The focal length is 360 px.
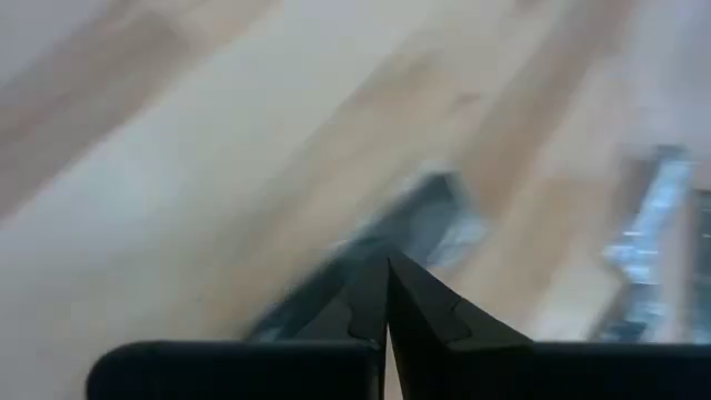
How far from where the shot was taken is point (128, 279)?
0.106 m

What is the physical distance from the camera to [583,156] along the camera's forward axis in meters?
0.194

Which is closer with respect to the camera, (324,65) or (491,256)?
(324,65)

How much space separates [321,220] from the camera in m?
0.131

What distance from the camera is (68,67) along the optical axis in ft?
0.345

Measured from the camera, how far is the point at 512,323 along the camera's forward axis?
6.39 inches

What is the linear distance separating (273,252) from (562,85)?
175mm

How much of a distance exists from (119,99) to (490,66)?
15.5cm

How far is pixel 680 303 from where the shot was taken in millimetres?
215

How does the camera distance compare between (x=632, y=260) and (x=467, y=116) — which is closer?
(x=467, y=116)

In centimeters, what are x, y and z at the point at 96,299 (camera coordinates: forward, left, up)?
(10.2, 7.5, -2.7)

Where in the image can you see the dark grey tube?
(428,211)

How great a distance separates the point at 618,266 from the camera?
196 millimetres

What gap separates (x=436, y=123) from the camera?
0.156m

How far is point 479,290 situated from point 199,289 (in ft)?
0.369

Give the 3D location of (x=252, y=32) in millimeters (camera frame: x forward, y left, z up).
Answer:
(128, 38, 61)

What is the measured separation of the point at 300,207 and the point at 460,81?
9.5cm

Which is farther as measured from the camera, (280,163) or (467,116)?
(467,116)
